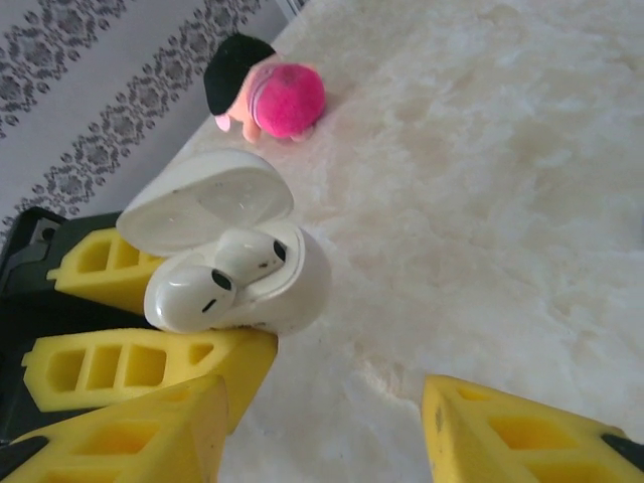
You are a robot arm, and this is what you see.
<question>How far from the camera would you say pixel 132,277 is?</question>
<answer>Approximately 11.1 centimeters.</answer>
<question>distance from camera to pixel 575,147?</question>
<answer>30.3 centimeters or so.</answer>
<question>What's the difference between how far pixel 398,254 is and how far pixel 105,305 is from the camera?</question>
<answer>Roughly 20.6 centimeters.</answer>
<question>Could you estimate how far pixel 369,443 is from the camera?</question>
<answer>About 26.9 centimeters.</answer>
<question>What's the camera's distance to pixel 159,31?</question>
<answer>Looks like 59.3 centimeters.</answer>
